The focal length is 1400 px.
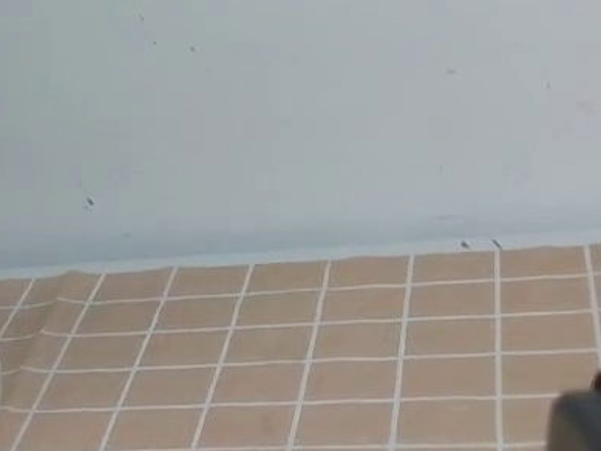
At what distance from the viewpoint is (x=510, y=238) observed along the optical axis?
0.857 meters

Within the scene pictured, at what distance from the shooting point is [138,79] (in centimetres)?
82.8

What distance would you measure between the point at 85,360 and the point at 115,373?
0.084 ft

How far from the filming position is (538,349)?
75.7 cm

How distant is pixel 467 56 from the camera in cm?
80.6

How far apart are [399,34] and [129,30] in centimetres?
15.5

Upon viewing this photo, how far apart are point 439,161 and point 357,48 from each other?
0.281ft

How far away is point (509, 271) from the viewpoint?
83.5cm

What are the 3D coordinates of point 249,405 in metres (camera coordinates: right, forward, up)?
(-0.027, 0.746, -0.095)

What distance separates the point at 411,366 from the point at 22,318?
0.257 metres

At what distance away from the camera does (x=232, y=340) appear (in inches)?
31.86

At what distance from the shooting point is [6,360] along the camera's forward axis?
0.823 metres

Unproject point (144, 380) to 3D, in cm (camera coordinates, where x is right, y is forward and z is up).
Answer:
(-8.7, 78.3, -8.7)

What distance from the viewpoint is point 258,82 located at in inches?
32.42

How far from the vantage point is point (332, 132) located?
836 mm

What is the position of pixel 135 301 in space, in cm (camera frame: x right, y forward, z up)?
(-10.2, 87.1, -4.8)
